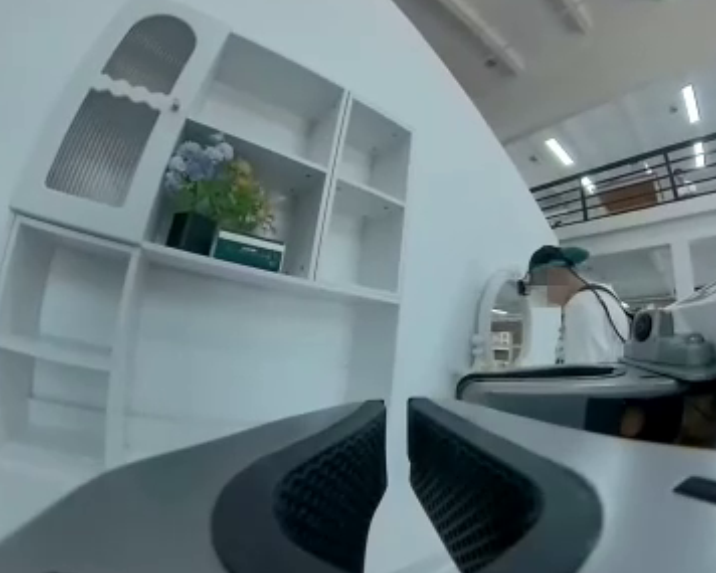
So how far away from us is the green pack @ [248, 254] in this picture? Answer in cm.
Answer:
71.3
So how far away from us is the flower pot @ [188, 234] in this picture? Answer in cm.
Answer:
70.5
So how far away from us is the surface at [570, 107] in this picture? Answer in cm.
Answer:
424.3
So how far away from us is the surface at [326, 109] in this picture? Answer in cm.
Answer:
96.8
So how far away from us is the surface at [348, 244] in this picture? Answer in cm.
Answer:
111.4
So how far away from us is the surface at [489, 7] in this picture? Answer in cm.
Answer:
355.8
